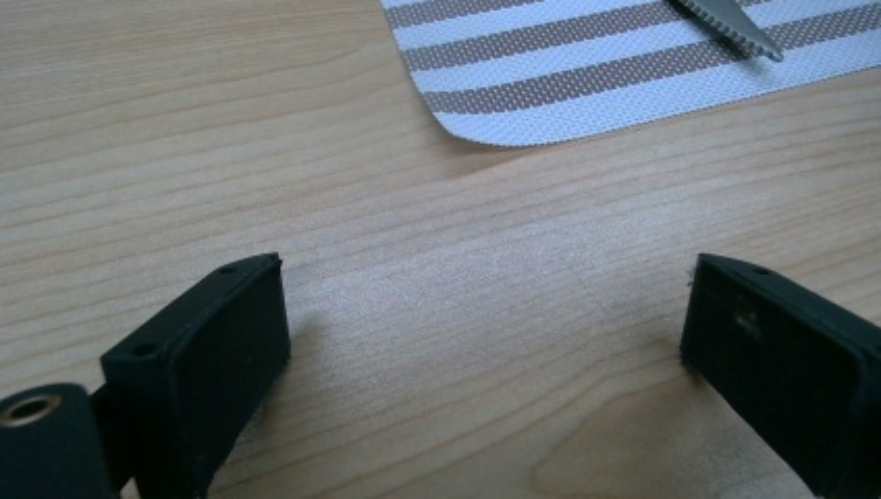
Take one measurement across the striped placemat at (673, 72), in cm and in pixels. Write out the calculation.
Real size ≈ 13.8 cm
Edges: (410, 72), (850, 72)
Apparent size = 850 - 410 = 440 px
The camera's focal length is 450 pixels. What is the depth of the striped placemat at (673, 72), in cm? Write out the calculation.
Distance from the camera = focal length * real size / apparent size = 450 * 13.8 / 440 = 14.1 cm
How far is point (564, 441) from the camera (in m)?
0.09
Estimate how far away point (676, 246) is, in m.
0.11
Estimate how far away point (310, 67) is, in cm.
13.8
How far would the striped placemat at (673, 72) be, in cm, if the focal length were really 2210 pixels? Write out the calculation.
Distance from the camera = focal length * real size / apparent size = 2210 * 13.8 / 440 = 69.3 cm
